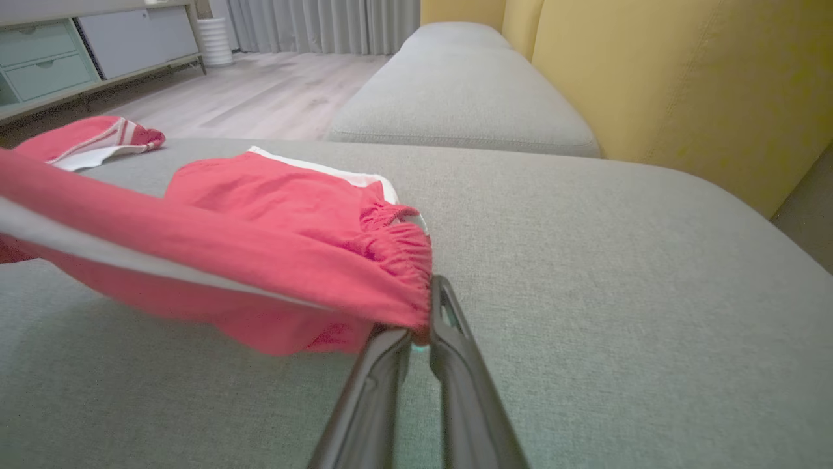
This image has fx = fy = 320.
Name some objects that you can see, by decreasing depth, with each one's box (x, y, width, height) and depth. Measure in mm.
- grey curtain: [229, 0, 191, 55], 3221 mm
- white ribbed vase: [197, 18, 36, 49], 2649 mm

